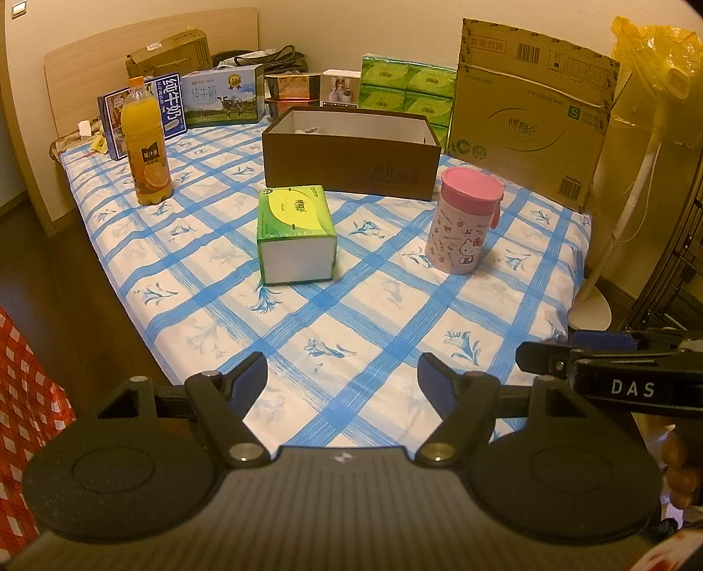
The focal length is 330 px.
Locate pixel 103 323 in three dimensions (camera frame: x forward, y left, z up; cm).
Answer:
(99.8, 91.2, -17.3)

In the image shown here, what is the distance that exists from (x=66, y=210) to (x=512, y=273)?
2.08 meters

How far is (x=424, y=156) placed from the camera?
56.9 centimetres

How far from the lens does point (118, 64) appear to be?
1.10 metres

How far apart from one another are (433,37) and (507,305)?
1.28 metres

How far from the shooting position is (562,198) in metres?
0.67

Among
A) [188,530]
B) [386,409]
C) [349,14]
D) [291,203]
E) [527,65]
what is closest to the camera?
[188,530]

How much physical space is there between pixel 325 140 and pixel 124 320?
3.211ft

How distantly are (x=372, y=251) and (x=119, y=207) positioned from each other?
554 millimetres

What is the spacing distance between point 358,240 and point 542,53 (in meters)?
0.61

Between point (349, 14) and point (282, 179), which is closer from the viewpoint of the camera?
point (282, 179)

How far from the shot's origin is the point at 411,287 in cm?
44.8

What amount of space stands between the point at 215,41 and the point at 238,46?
173 mm

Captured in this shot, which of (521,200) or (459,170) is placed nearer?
(459,170)

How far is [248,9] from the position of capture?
1.48 metres

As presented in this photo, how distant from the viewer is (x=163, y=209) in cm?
58.0

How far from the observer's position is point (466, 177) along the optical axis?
1.390 ft

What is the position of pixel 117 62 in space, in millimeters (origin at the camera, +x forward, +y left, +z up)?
(1089, 1147, 1100)

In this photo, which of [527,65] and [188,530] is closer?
[188,530]

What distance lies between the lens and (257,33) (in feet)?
5.36

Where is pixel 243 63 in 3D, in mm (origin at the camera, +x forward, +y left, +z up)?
(1373, 511, 1110)

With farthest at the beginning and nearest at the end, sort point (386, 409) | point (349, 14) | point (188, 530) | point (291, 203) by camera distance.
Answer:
point (349, 14) > point (291, 203) > point (386, 409) > point (188, 530)

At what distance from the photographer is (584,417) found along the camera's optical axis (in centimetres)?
6.2
